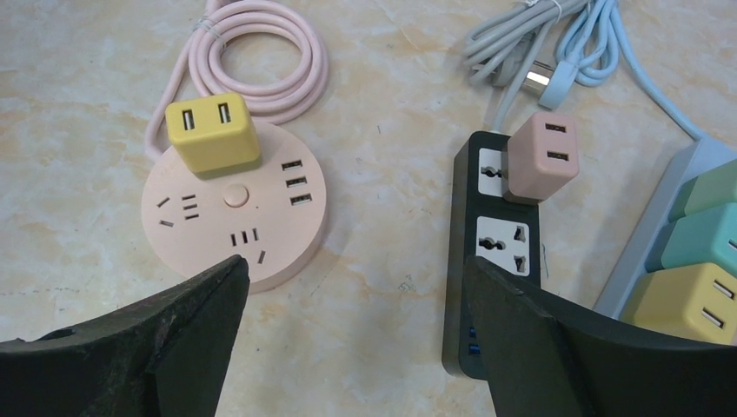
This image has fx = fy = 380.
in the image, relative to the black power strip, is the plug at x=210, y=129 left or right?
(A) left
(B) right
(A) left
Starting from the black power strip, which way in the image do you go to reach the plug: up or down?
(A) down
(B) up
(B) up
